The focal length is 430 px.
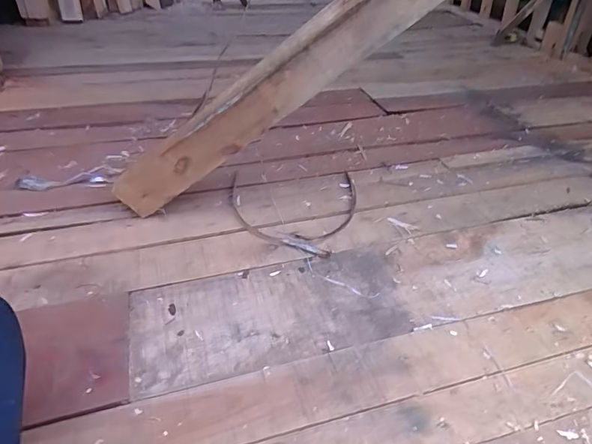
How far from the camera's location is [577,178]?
39.97 inches

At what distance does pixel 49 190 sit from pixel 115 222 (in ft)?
0.657

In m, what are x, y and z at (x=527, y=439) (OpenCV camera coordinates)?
(0.273, 0.257, 0.506)

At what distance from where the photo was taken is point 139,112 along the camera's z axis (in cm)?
124.4

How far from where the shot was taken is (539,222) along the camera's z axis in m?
0.869

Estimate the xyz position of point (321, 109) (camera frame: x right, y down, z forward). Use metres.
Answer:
(0.077, -0.344, 1.306)

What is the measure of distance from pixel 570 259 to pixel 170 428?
723mm

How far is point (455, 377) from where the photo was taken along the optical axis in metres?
0.571

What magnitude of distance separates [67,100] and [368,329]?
116.1 centimetres

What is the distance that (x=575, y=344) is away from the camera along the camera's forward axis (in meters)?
0.616

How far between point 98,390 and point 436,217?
668 millimetres

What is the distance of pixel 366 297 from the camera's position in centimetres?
69.3

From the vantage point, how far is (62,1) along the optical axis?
2.224m

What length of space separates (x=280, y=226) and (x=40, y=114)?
83.7cm

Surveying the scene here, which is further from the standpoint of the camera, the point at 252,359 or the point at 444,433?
the point at 252,359

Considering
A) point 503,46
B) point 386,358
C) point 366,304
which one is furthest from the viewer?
point 503,46

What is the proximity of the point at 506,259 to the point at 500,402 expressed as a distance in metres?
0.305

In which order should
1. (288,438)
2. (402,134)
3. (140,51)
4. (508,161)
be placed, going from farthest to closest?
(140,51), (402,134), (508,161), (288,438)

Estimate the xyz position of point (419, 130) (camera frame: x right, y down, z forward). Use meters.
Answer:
(0.353, -0.261, 1.226)

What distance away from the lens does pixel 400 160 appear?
1.060 metres

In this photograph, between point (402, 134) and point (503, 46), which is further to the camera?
point (503, 46)

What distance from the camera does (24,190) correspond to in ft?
2.975

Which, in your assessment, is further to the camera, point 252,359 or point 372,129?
point 372,129
